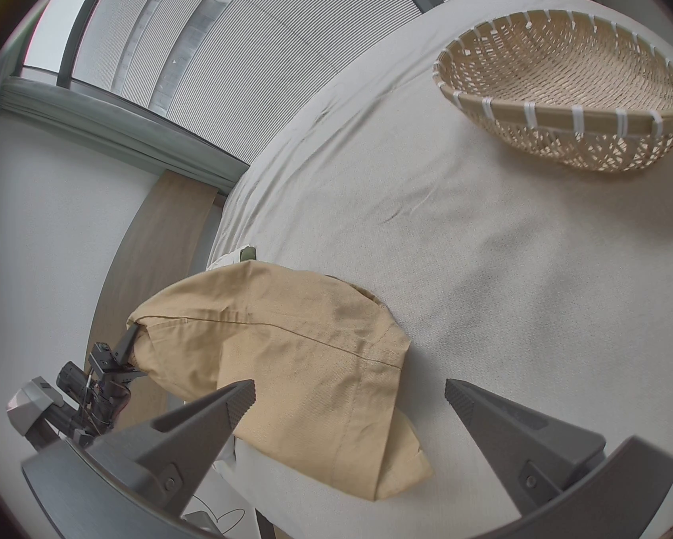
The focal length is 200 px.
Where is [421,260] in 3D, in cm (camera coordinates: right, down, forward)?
(8.2, -0.9, 18.8)

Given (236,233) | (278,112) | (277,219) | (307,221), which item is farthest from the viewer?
(278,112)

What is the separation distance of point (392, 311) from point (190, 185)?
149.1 cm

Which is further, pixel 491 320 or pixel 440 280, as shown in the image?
pixel 440 280

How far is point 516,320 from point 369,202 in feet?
0.708

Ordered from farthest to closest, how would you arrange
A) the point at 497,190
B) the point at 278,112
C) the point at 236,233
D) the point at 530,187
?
the point at 278,112, the point at 236,233, the point at 497,190, the point at 530,187

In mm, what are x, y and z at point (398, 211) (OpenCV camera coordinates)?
(71, -67, 227)

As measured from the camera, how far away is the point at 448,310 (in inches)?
6.11

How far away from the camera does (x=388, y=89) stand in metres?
0.336

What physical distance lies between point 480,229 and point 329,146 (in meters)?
0.377

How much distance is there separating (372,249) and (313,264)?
111 mm

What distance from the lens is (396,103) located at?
30.1cm

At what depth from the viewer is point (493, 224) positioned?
144 mm

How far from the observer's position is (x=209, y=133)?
39.77 inches

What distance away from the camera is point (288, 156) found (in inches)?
23.62

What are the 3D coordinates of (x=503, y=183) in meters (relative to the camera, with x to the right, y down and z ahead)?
(0.148, -0.079, 0.142)

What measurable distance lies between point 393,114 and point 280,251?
332mm

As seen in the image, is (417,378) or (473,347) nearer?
(473,347)

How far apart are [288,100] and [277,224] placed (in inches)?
36.96

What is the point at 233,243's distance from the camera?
70.5 centimetres

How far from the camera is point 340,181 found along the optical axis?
0.336m

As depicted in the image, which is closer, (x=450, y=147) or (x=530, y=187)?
(x=530, y=187)

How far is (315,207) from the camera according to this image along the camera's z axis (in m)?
0.368
